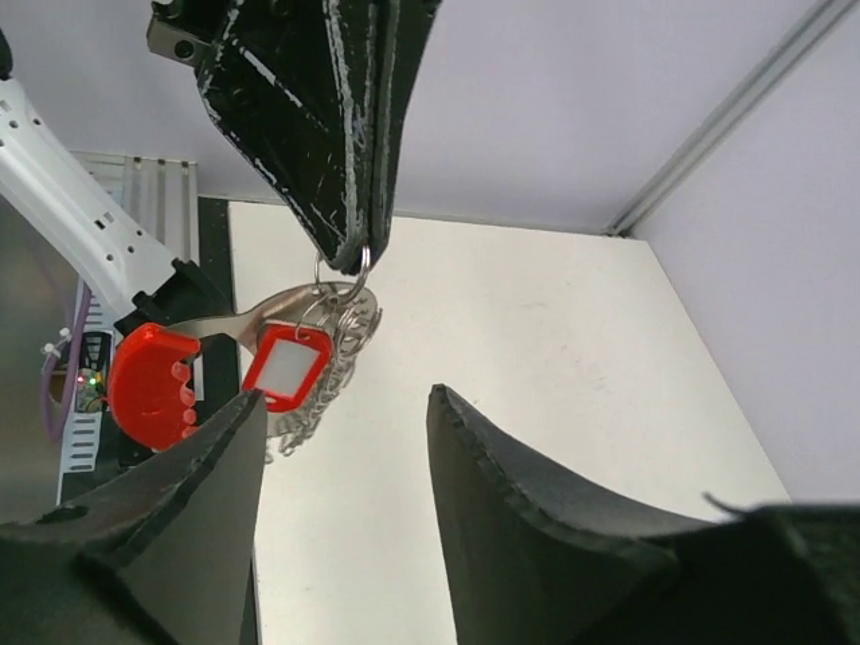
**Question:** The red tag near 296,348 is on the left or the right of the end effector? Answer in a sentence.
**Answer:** That's left.

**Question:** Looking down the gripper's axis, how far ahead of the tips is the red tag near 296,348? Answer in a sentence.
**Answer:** The red tag near 296,348 is 21 millimeters ahead.

